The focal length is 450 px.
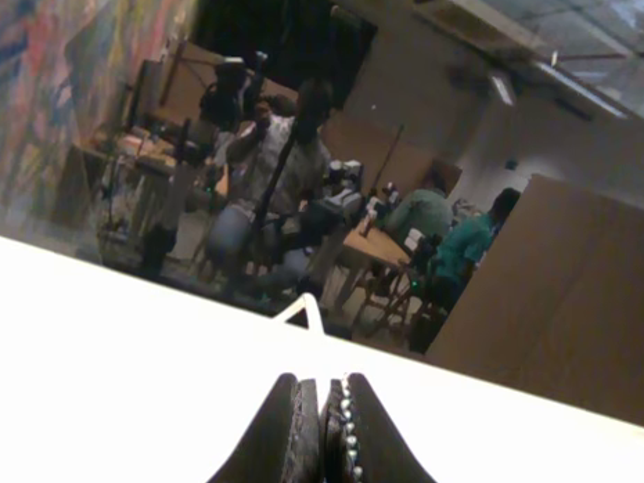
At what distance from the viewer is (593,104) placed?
2606 millimetres

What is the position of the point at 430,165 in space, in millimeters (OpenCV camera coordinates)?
(634, -448, 2643)

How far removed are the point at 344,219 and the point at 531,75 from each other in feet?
4.65

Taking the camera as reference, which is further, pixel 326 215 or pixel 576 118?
pixel 576 118

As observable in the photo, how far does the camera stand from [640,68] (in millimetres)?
2621

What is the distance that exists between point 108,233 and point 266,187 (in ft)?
2.61

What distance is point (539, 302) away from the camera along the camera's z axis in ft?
7.13

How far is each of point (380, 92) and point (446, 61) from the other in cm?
43.3

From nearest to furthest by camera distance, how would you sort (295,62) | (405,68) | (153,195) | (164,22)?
(164,22) → (153,195) → (295,62) → (405,68)

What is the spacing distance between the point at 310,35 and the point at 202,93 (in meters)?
0.67

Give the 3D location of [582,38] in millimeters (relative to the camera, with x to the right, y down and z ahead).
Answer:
(1535, -1201, 2618)

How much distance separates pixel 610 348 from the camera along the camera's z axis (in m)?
2.10

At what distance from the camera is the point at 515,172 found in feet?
8.67

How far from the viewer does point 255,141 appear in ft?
7.29

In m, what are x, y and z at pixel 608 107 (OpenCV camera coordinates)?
(1.666, -0.781, 2.584)

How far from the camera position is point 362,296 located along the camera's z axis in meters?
2.48

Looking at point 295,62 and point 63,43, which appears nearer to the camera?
point 63,43

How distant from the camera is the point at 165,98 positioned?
209.1 centimetres

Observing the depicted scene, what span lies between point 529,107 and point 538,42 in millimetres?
376

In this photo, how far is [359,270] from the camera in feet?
8.06

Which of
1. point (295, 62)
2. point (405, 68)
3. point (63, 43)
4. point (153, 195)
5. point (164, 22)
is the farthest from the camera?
point (405, 68)

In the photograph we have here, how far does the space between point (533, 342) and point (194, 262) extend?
173.2cm

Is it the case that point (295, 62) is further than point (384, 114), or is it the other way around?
point (384, 114)
